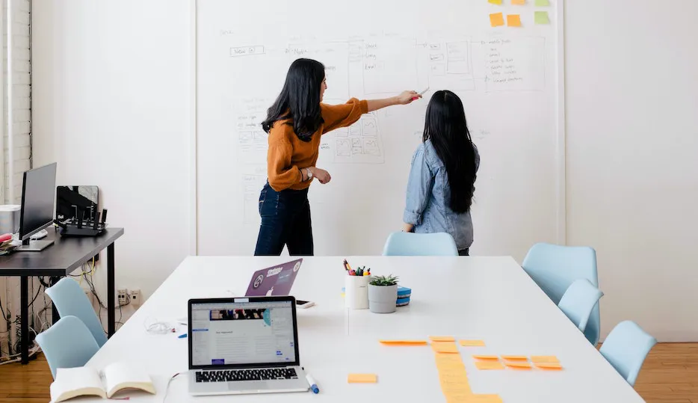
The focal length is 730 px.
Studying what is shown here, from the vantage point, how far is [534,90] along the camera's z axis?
14.4ft

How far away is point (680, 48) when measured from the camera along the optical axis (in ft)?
14.4

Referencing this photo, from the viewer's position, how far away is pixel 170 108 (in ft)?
14.7

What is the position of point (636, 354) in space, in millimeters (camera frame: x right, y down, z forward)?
(831, 441, 2105)

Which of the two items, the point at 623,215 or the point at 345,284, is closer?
the point at 345,284

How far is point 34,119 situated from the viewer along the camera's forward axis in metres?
4.48

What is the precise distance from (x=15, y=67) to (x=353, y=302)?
284 cm

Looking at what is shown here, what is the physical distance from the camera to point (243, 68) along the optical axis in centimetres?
443

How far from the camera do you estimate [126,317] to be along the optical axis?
15.2ft

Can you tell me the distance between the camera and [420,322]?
243 cm

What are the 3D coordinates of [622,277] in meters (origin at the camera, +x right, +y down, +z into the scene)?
(1.69, 0.47, 4.50)

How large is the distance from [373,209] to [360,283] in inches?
76.0

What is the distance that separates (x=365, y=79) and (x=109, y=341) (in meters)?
2.60

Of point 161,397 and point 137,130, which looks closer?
point 161,397

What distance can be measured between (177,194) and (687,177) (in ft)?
10.3

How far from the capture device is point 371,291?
2521 mm

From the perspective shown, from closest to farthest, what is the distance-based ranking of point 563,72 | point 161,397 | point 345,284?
1. point 161,397
2. point 345,284
3. point 563,72

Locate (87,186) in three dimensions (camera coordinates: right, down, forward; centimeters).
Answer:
(-161, -9, 449)

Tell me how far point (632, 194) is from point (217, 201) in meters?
2.55

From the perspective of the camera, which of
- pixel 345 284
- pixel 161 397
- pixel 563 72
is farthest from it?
pixel 563 72

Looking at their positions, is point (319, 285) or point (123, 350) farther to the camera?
point (319, 285)

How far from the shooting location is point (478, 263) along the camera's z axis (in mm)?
3295

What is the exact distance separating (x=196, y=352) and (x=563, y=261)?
1.87 metres
